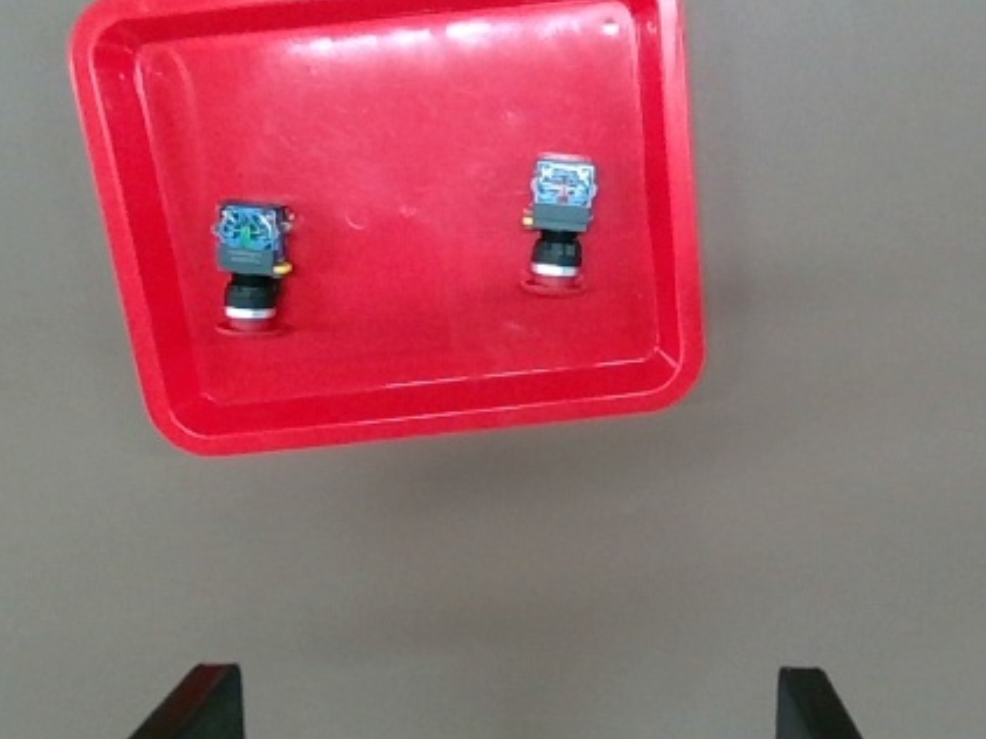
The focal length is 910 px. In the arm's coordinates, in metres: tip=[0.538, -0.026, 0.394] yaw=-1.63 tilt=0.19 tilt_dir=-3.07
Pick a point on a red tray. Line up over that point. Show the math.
Red tray: at (400, 347)
Where the gripper would land: (534, 275)
Offset right in the picture ≈ -0.083 m
Offset up in the picture ≈ -0.048 m
Picture right, in the arm's axes = (cos(yaw), sin(yaw)) = (cos(-1.63), sin(-1.63)) = (-0.059, -0.998)
Picture up, in the arm's axes = (-sin(yaw), cos(yaw)) = (0.998, -0.059)
Move = offset right × picture right + offset up × picture up = -0.083 × (-0.059, -0.998) + (-0.048) × (0.998, -0.059) = (-0.043, 0.086) m
New position = tip + move = (0.538, -0.026) + (-0.043, 0.086) = (0.495, 0.060) m
Length of the move = √((-0.043)² + 0.086²) = 0.096 m
Lined up before moving (within 0.02 m)? 0.096 ≥ 0.02, so no
